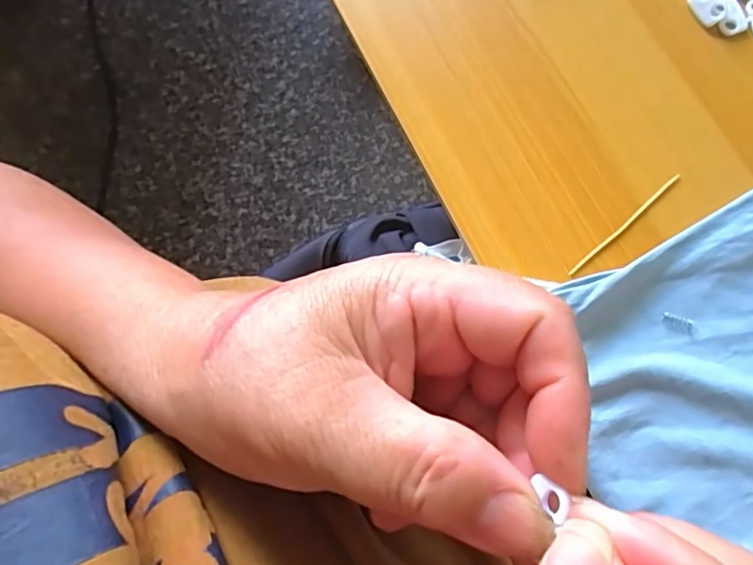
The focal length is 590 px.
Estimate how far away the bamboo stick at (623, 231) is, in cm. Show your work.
Edges: (569, 276), (680, 175)
Actual size ≈ 6.1 cm
Apparent size = √((680 - 569)² + (276 - 175)²) = 150 px
Depth = focal length · actual size / apparent size = 590 · 6.1 / 150 = 24.0 cm
